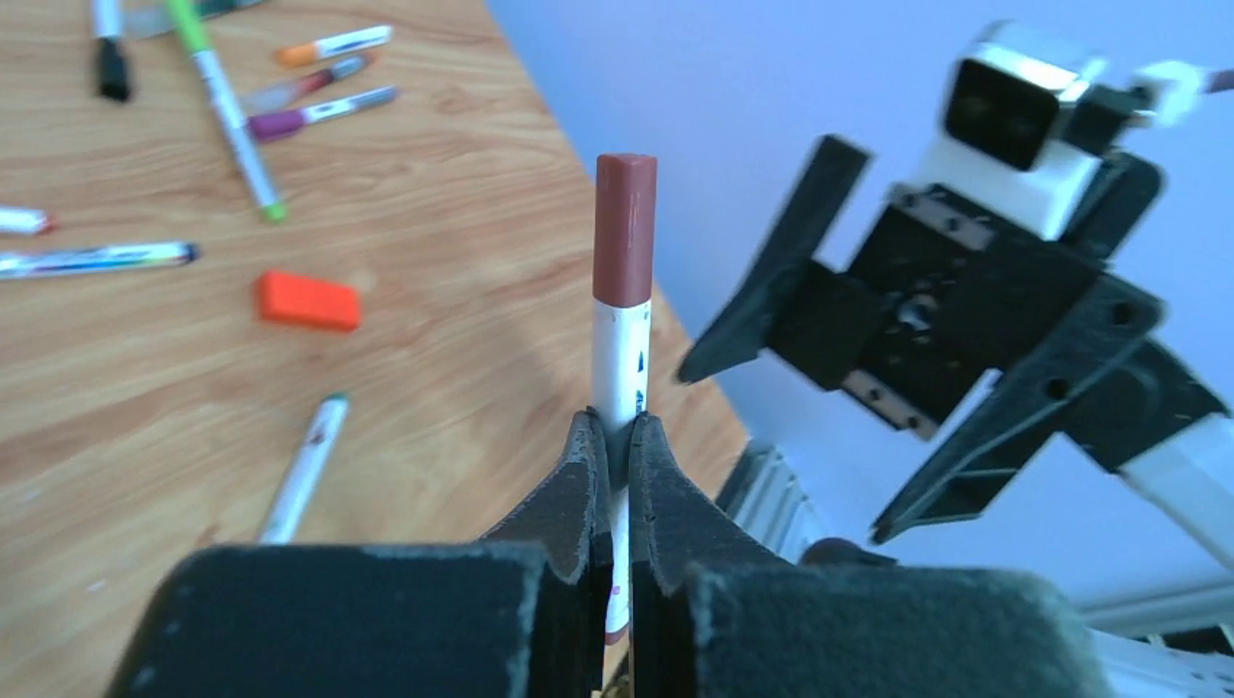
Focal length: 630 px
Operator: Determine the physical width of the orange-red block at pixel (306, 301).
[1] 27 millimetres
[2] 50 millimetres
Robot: 1
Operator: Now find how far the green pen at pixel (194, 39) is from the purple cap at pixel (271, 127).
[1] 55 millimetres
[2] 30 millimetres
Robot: 1
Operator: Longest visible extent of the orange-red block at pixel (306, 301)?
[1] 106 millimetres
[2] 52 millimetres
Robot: 2
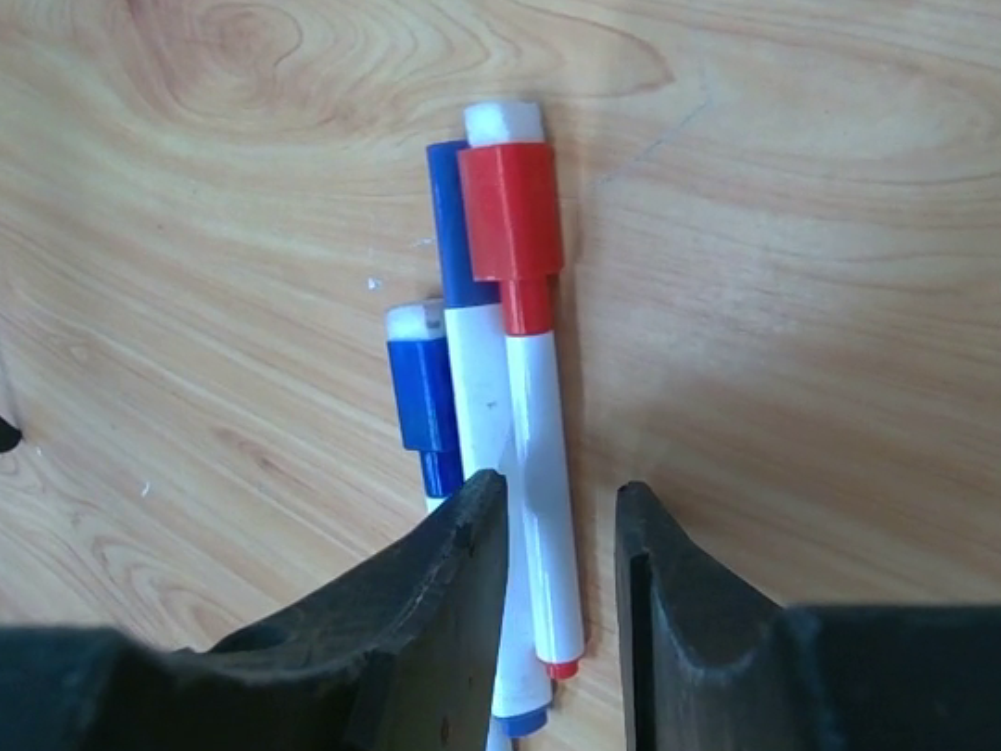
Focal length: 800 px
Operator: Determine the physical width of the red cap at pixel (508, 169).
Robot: 16 millimetres
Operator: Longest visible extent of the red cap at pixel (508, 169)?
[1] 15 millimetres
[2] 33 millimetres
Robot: 2
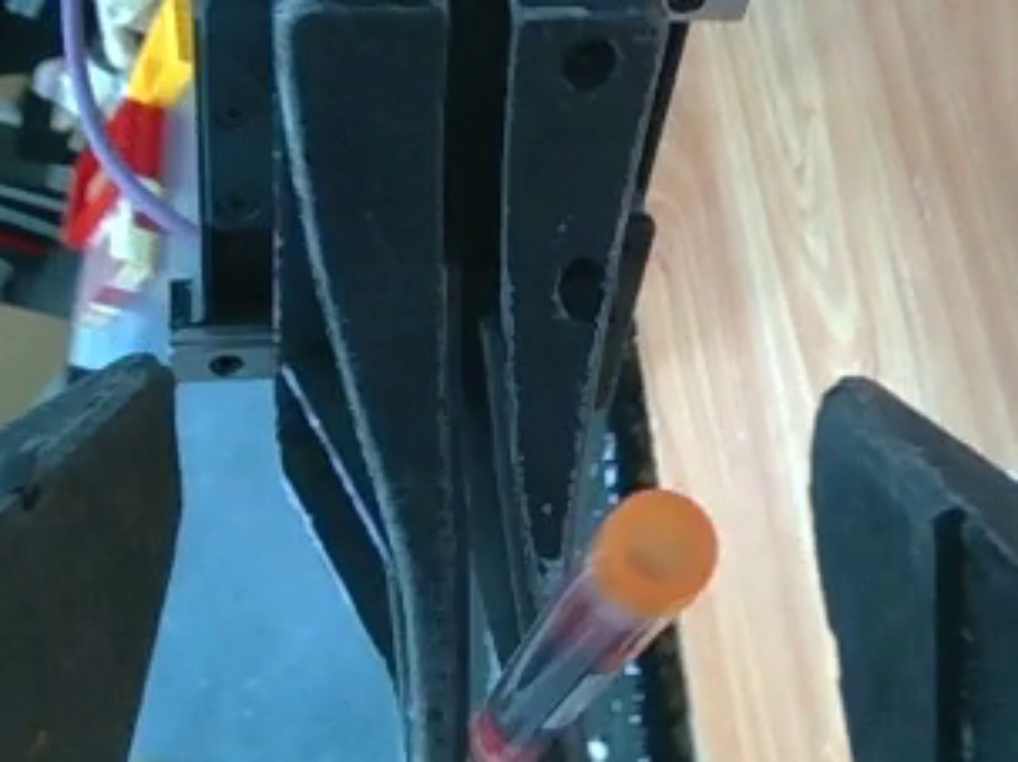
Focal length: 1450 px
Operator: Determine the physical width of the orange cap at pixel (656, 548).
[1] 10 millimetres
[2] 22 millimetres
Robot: 1
